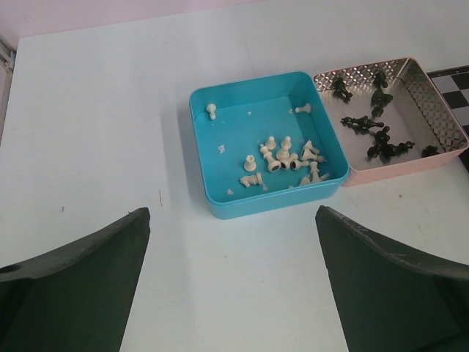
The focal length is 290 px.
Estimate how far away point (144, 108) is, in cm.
47.5
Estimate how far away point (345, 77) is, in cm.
45.5
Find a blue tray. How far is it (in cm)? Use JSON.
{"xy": [254, 108], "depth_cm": 46.5}
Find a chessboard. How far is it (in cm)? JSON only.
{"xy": [451, 81], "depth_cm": 46.2}
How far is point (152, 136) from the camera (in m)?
0.45
